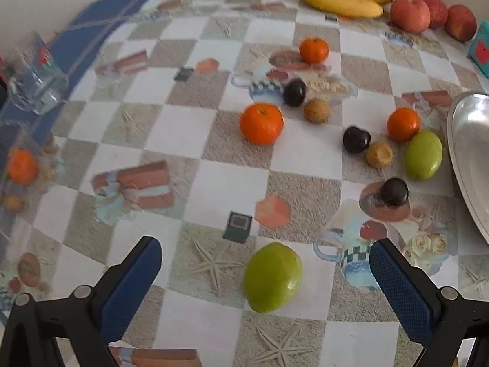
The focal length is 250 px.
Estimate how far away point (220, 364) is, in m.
0.15
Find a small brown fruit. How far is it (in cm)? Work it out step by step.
Location: (316, 110)
Edges: (303, 111), (330, 111)
Apparent span = 330 − 303 = 27 px
Real span ≈ 2.6 cm
Depth = focal length × real span ÷ apparent span = 250 × 2.6 ÷ 27 = 24.1 cm
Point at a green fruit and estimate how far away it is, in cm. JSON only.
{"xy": [274, 272], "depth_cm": 15.3}
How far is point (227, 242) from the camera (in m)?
0.19
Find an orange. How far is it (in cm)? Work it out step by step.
Location: (262, 121)
Edges: (239, 124), (283, 124)
Apparent span = 283 − 239 = 44 px
Real span ≈ 3.8 cm
Depth = focal length × real span ÷ apparent span = 250 × 3.8 ÷ 44 = 21.6 cm
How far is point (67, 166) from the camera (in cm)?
22.9
